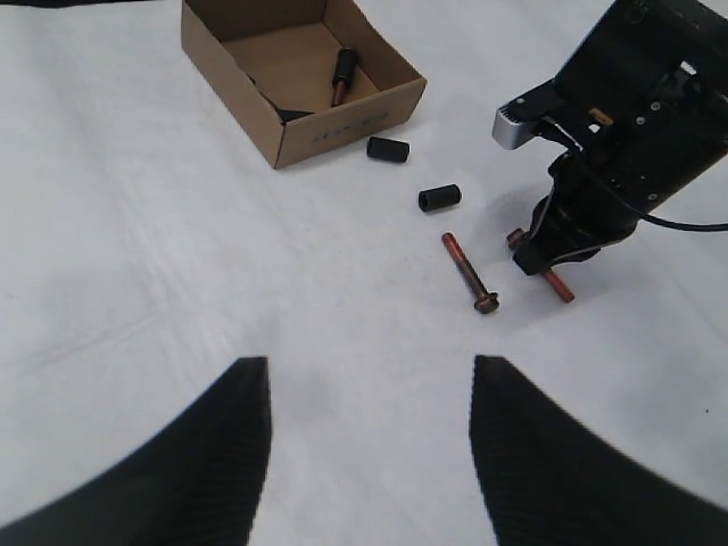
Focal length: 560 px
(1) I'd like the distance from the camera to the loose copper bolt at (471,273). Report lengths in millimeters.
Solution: 438 mm.
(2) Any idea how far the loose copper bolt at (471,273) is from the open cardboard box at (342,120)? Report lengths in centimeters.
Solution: 15.8 cm.
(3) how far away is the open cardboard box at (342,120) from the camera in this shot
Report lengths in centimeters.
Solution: 44.4 cm.
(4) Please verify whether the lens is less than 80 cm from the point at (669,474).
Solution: Yes.
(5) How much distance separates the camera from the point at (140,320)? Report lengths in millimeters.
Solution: 353 mm.
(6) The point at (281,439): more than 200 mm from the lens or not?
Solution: Yes.
